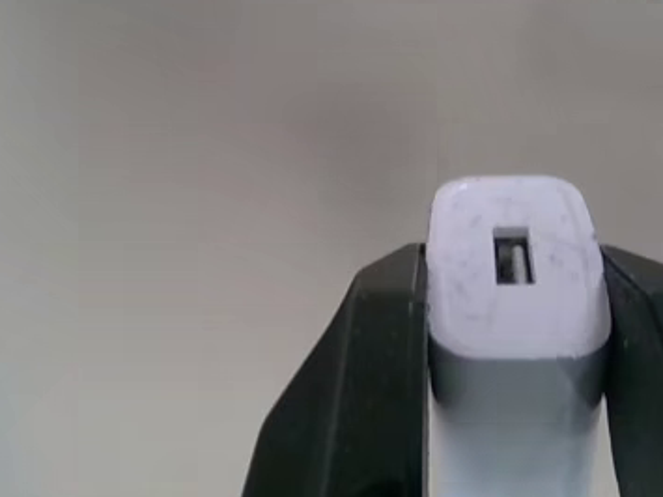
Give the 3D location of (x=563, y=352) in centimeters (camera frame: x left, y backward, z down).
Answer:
(-2.6, -8.2, 1.2)

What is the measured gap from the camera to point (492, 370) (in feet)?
0.277

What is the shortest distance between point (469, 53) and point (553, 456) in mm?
105

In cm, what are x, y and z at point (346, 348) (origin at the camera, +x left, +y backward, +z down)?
(-0.2, -7.5, 1.0)

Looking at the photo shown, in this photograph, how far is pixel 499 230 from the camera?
0.095 meters

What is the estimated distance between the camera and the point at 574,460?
93 millimetres

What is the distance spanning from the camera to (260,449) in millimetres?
70

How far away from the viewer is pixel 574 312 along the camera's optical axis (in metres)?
0.085

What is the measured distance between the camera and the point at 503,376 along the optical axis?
3.34 inches

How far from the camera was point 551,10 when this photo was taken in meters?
0.160

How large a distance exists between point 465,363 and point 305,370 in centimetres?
2.0

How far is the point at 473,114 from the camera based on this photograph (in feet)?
0.569

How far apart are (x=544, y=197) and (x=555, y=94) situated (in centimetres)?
8.0

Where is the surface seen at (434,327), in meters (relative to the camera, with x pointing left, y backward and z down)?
(-0.012, -0.087, 0.009)

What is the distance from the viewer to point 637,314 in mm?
77

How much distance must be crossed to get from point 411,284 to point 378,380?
0.051 ft
